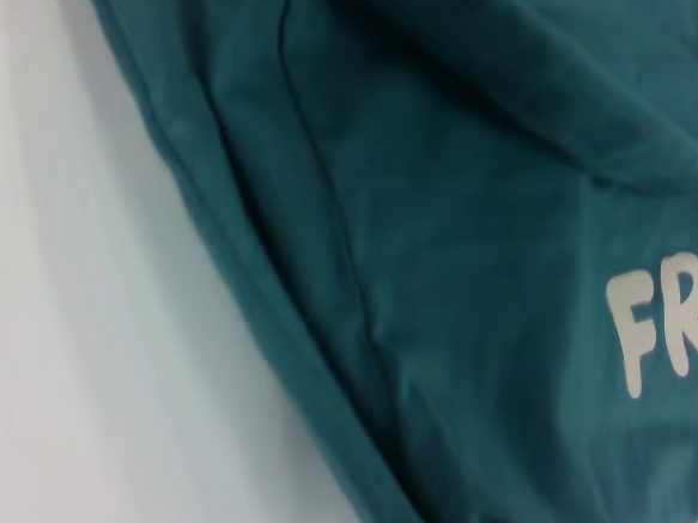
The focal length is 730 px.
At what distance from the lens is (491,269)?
11.06 inches

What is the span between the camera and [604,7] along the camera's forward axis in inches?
12.49

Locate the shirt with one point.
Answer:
(441, 277)

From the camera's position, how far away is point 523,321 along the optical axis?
280 millimetres

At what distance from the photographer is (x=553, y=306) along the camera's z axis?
0.28 meters

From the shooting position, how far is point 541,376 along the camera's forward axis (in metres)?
0.27

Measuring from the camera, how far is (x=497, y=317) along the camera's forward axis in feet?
0.91

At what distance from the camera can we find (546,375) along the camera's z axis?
0.901ft
